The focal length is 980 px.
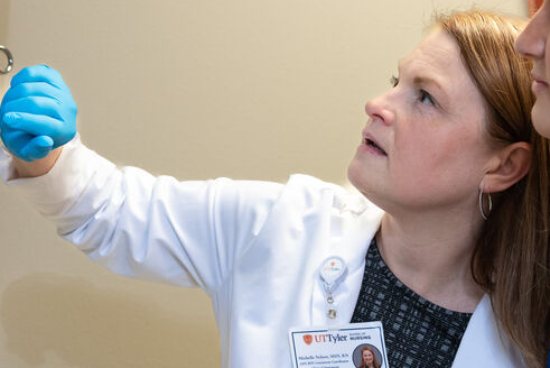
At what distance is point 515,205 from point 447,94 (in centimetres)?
21

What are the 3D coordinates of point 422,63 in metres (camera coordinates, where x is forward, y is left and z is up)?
(1.44, -0.21, 0.18)

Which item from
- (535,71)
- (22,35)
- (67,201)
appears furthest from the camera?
(22,35)

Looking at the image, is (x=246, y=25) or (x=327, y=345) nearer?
(x=327, y=345)

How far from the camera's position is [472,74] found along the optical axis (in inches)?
56.4

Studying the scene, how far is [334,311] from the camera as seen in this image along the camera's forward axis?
1452 millimetres

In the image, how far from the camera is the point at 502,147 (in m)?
1.45

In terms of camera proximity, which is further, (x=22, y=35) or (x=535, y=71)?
(x=22, y=35)

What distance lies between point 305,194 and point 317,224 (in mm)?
59

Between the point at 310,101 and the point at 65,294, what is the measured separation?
0.63 meters

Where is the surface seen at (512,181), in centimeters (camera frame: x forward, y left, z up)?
(146, -35, 0)

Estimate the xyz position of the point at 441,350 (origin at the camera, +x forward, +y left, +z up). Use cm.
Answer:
(145, -24, -24)

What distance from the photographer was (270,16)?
1.97 m

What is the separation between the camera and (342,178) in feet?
6.75

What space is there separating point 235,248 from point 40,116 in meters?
0.39

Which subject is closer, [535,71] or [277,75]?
[535,71]

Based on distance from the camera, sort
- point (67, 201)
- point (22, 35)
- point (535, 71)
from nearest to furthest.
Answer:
1. point (535, 71)
2. point (67, 201)
3. point (22, 35)

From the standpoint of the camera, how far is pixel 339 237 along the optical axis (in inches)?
59.5

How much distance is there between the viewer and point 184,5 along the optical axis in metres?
1.89

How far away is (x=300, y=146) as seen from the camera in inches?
79.6

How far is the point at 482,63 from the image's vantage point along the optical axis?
142 cm

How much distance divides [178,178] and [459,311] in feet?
2.24

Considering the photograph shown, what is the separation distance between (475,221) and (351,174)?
0.72ft
